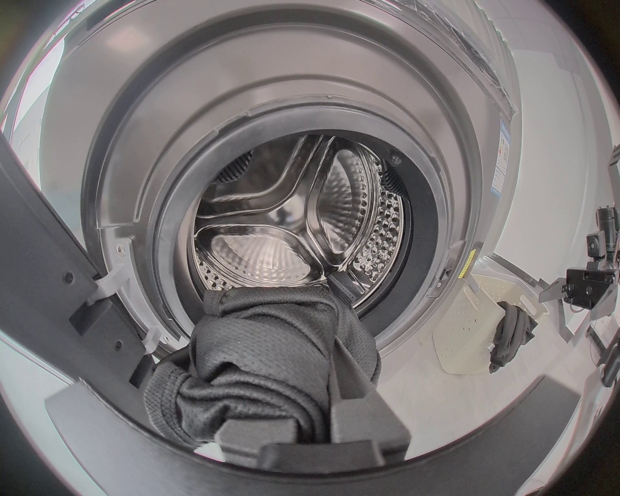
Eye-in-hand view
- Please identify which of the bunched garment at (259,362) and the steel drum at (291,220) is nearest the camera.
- The bunched garment sits closer.
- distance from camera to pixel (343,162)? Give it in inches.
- Its depth is about 15.9 inches.
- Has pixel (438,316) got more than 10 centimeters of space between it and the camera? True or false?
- true
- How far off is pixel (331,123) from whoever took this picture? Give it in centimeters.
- About 9.0 centimeters.
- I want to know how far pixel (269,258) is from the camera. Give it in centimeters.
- Around 44.6 centimeters.
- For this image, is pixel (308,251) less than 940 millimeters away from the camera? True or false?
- true
